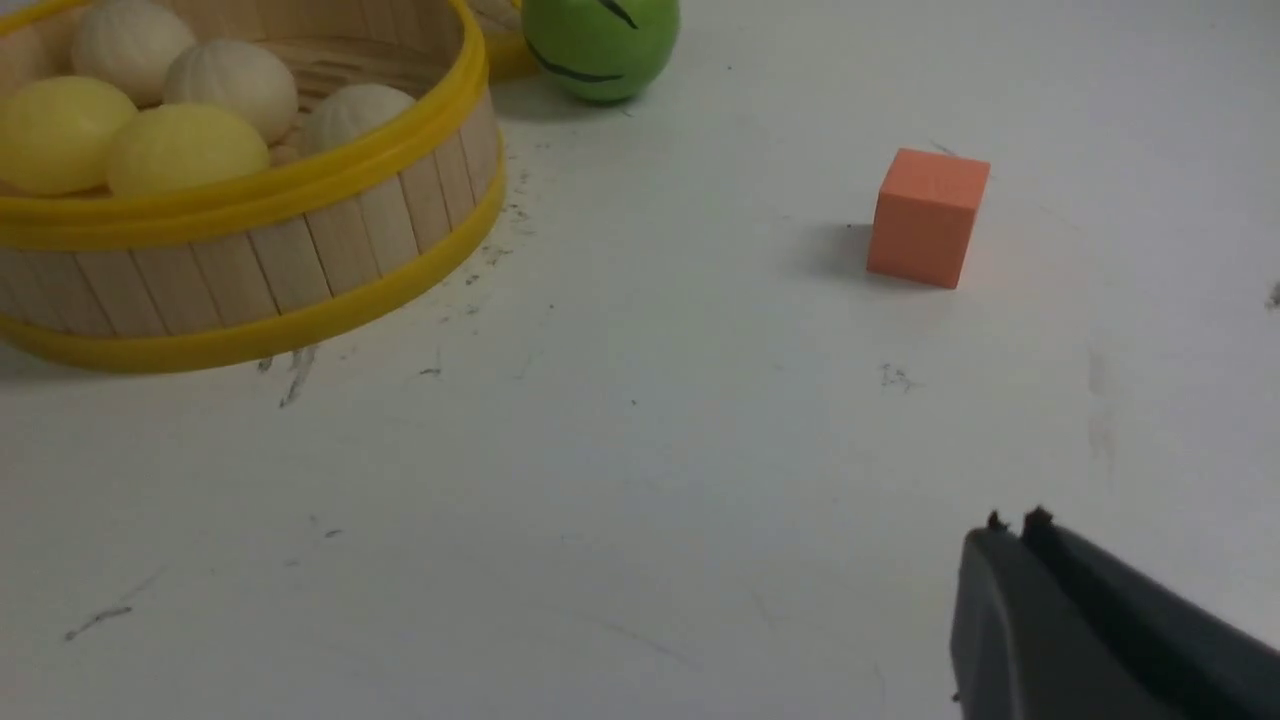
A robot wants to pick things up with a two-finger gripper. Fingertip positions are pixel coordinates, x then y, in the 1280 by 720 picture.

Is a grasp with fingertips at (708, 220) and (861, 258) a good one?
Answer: No

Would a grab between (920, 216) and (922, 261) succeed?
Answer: No

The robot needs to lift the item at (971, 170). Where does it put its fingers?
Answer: [[850, 224], [1000, 252]]

